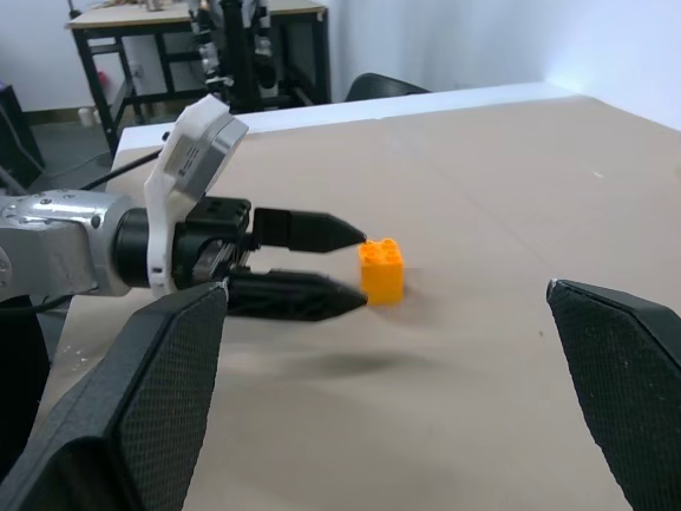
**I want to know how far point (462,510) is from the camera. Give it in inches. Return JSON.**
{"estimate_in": 8.5}

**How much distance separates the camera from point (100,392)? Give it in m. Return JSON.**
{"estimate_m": 0.061}

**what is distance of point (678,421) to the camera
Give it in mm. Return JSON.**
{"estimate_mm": 64}

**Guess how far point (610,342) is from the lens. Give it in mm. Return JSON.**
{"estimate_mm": 79}

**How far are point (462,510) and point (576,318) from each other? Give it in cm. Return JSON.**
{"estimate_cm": 16.4}

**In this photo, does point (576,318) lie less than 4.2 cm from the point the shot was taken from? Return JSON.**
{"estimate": false}

